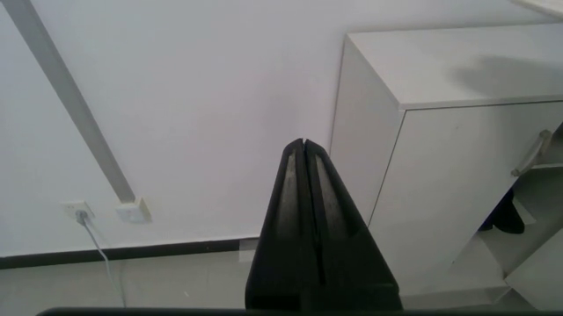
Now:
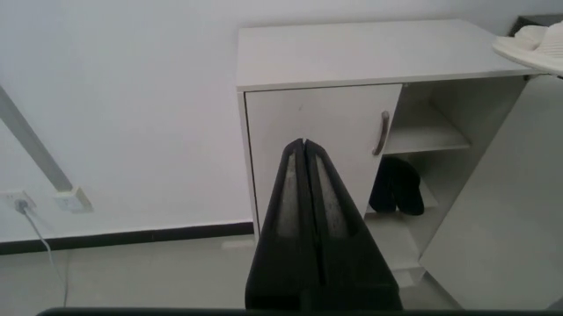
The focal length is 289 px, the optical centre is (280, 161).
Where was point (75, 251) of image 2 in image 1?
[129, 261]
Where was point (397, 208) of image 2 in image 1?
[493, 225]
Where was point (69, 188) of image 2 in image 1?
[132, 199]
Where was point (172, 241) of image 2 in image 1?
[228, 252]
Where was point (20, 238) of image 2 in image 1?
[76, 248]
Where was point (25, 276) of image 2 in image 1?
[82, 286]
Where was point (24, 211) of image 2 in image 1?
[83, 222]
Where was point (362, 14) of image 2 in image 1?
[478, 16]
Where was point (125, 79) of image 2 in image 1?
[210, 87]
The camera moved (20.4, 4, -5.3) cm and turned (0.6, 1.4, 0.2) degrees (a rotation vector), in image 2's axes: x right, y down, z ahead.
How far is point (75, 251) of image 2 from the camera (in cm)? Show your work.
In image 1: (129, 261)
Lens distortion: small
With the camera's turn undone = (129, 261) rotated by (-0.6, -1.4, -0.2) degrees = (120, 266)
Disparity in x = 120 - 75 = 45 px
Pixels from centre = 120 - 280 = -160 px
Depth = (focal length * move right - pixels from centre * move ahead) / disparity = (289 * 20.4 - (-160) * (-5.3)) / 45 = (5895.6 - 848) / 45 = 5047.6 / 45 = 112.2 cm
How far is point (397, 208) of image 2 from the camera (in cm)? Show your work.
In image 1: (493, 225)
Lens distortion: small
With the camera's turn undone = (493, 225) rotated by (-0.6, -1.4, -0.2) degrees = (483, 226)
Disparity in x = 483 - 397 = 86 px
Pixels from centre = 483 - 280 = 203 px
Depth = (focal length * move right - pixels from centre * move ahead) / disparity = (289 * 20.4 - 203 * (-5.3)) / 86 = (5895.6 - (-1075.9)) / 86 = 6971.5 / 86 = 81.1 cm
